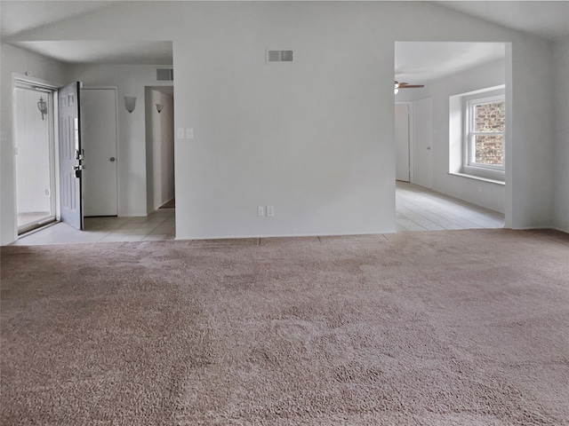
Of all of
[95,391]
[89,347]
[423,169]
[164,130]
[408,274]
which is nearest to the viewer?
[95,391]

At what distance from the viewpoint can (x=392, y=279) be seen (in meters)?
4.04

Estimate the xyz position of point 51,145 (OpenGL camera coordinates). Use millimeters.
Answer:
(-3423, 984, -7074)

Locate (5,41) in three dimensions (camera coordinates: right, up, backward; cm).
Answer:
(-319, 197, -551)

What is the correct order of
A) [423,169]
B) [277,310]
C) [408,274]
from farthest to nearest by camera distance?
[423,169], [408,274], [277,310]

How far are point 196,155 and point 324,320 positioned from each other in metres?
3.21

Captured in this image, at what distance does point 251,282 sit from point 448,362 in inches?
75.0

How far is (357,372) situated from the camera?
2.40m

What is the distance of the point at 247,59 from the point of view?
5629 millimetres

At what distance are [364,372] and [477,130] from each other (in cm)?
773

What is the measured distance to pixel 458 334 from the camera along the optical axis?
2.86m

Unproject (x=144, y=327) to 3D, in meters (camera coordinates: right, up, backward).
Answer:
(-0.88, -0.72, -3.03)

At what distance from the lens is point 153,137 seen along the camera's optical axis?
837 centimetres

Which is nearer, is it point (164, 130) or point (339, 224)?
point (339, 224)

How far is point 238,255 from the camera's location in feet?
16.3

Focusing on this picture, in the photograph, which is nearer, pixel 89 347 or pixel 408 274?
pixel 89 347

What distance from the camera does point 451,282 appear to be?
12.8 ft

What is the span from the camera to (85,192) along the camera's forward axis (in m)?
7.76

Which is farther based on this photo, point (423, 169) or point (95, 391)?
point (423, 169)

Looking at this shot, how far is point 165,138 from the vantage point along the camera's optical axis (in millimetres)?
9367

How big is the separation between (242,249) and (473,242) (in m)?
2.58

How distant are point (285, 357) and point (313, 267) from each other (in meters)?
1.91

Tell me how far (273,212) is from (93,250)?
2078 millimetres
